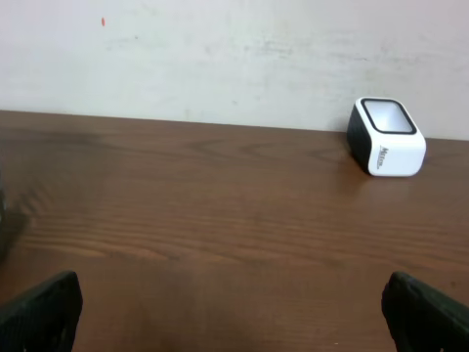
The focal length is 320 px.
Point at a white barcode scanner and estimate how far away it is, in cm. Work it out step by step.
Location: (386, 138)
Endpoints: (347, 137), (423, 137)
Size in the image = 423 - 347 = 76 px
Physical size ≈ 11.3 cm
Depth = focal length · physical size / size in the image = 320 · 11.3 / 76 = 47.6 cm
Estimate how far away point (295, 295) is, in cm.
29.3
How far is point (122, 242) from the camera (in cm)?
33.4
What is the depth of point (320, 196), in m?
0.430
